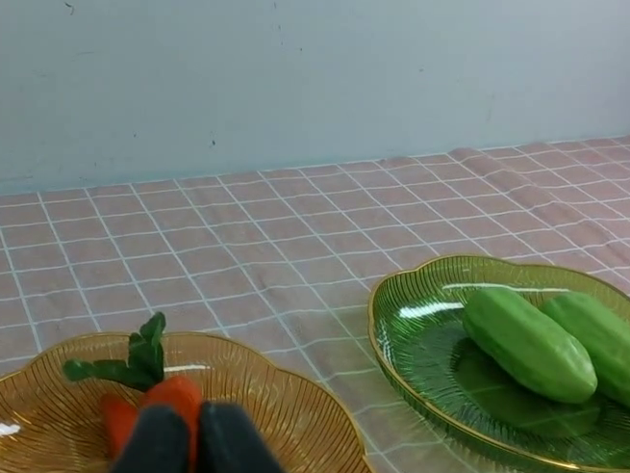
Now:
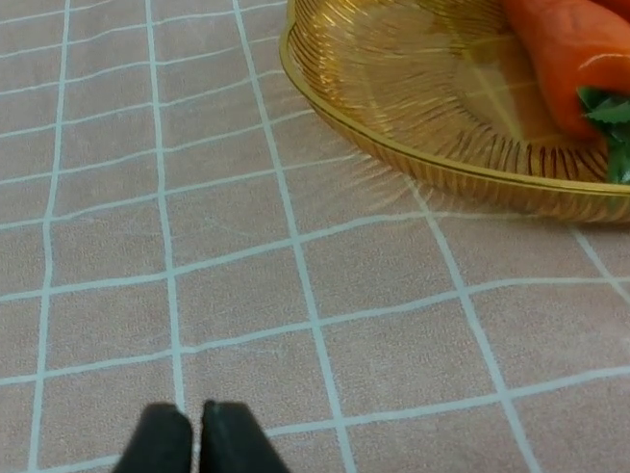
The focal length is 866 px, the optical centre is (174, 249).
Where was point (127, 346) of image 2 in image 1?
out of view
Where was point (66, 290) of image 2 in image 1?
out of view
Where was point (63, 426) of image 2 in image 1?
out of view
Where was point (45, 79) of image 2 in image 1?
out of view
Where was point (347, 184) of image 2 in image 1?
out of view
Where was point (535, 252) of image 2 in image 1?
out of view
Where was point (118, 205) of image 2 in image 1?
out of view
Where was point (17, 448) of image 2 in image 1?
out of view
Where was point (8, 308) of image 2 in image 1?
out of view
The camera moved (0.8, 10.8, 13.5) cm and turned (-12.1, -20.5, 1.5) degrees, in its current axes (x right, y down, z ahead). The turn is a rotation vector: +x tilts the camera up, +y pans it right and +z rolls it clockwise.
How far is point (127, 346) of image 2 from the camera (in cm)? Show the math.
Same point in image 1: out of view, so can't triangulate
Depth by eye ~ 29.3 cm
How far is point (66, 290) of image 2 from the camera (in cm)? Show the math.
Same point in image 1: out of view, so can't triangulate
Depth by eye ~ 31.8 cm
